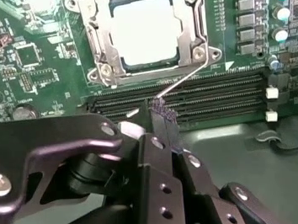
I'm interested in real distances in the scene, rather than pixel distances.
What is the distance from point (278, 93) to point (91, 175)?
19.4 centimetres

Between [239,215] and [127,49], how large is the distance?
16.7cm

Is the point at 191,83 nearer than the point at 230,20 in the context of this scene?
No

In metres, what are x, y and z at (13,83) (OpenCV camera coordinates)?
(-0.110, -0.023, 0.266)

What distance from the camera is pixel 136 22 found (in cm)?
23.4

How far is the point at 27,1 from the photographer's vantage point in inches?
9.23

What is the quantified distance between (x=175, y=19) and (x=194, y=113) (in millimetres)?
79

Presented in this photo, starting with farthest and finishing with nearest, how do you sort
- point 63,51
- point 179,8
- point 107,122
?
point 63,51
point 179,8
point 107,122

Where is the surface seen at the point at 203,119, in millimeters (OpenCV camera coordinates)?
(45, 7, 280)

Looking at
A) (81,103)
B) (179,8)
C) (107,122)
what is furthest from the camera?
(81,103)

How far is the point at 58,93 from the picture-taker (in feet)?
0.886

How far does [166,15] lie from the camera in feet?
0.764

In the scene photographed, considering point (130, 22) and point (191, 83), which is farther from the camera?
point (191, 83)

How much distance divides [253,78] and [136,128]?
154mm

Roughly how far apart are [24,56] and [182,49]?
0.119m

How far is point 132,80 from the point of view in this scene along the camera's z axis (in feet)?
0.853

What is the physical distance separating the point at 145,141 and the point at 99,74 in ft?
0.480

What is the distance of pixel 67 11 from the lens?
0.780 ft

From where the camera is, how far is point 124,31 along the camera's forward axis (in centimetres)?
23.7

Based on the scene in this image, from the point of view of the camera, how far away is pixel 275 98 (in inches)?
9.92

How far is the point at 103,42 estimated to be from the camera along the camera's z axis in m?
0.242

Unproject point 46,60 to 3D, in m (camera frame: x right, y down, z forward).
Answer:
(-0.079, -0.040, 0.256)

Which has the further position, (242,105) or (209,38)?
(242,105)
